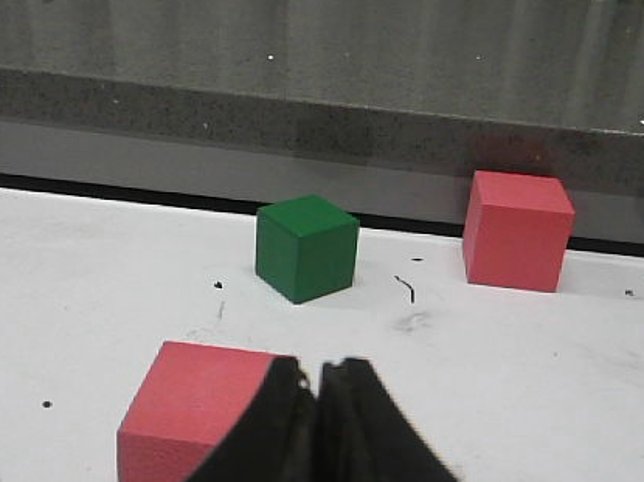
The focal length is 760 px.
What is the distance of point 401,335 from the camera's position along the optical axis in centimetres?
46.0

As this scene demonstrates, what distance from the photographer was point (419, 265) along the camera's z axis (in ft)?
1.774

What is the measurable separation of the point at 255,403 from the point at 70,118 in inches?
20.40

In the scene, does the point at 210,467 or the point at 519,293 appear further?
the point at 519,293

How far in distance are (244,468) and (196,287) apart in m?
0.412

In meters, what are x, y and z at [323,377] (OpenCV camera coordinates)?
(0.000, 0.021, 0.117)

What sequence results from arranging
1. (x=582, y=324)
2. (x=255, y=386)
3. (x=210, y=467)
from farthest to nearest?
(x=582, y=324)
(x=255, y=386)
(x=210, y=467)

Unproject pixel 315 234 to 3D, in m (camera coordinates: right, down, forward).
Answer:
(-0.004, -0.004, 0.465)

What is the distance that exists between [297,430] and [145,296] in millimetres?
391

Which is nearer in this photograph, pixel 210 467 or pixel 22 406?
pixel 210 467

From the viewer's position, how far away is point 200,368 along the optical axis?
318mm

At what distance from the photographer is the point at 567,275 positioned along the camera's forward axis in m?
0.545

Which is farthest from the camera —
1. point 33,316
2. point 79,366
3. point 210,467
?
point 33,316

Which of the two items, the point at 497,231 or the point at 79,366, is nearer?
the point at 79,366

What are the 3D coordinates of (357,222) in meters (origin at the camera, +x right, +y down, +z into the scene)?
(0.023, -0.012, 0.483)

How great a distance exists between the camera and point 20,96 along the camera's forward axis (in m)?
0.573

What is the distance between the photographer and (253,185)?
590 mm

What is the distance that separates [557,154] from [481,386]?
0.681 feet

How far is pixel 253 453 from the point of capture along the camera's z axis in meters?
0.089

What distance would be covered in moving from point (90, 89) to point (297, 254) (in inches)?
8.67

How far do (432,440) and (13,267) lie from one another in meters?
0.293

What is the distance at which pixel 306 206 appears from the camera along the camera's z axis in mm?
492

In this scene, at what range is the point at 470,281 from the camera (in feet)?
1.711
